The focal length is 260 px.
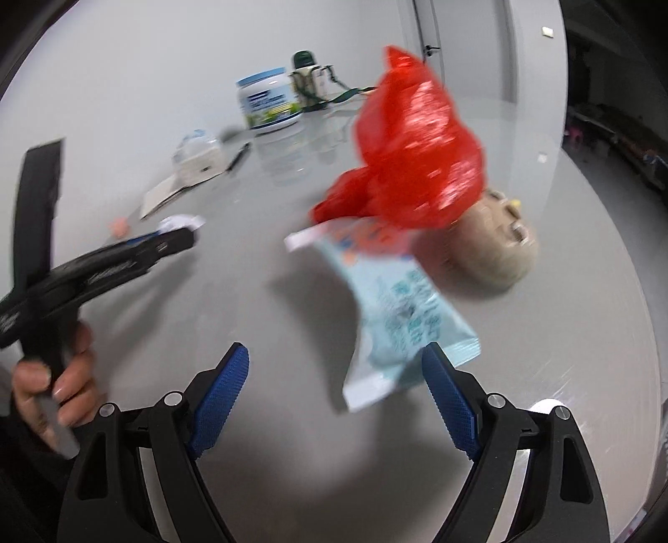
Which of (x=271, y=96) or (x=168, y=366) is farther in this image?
(x=271, y=96)

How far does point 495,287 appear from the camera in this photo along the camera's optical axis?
151mm

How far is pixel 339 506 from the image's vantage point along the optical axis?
90 mm

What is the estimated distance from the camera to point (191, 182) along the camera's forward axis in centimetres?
38.7

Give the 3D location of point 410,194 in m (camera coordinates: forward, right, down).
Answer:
(0.107, 0.034, -0.041)

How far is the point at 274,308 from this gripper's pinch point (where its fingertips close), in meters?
0.068

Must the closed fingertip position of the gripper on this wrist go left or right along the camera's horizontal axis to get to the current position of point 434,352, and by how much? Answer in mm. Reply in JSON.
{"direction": "right", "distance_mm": 41}

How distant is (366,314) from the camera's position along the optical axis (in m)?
0.115

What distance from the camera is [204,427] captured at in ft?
0.210

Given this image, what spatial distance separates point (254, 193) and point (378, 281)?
0.833 feet

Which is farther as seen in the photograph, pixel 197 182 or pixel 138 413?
pixel 197 182

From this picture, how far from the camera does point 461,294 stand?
15.4 cm

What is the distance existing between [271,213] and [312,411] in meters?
0.207

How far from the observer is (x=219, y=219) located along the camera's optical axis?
28.4 centimetres

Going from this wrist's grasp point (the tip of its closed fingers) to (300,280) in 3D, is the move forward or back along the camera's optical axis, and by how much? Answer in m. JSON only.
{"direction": "forward", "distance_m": 0.060}

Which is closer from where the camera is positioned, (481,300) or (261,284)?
(481,300)

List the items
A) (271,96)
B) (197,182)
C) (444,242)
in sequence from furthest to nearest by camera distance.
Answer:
(271,96)
(197,182)
(444,242)

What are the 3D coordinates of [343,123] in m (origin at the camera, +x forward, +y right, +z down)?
(0.466, 0.019, -0.344)

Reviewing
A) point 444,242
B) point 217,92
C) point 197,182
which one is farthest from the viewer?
point 217,92

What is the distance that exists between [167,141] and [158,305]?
1.810ft

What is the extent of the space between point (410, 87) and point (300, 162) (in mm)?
285

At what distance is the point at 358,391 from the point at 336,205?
12.4cm

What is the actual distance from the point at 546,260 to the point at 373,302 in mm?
158

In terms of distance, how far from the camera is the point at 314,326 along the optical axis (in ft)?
0.530

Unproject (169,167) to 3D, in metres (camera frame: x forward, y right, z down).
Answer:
(0.524, -0.440, -0.313)

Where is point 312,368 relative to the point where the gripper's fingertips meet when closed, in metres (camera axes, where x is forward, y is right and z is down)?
(0.014, -0.014, 0.012)

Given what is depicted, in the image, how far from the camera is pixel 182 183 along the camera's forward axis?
0.414m
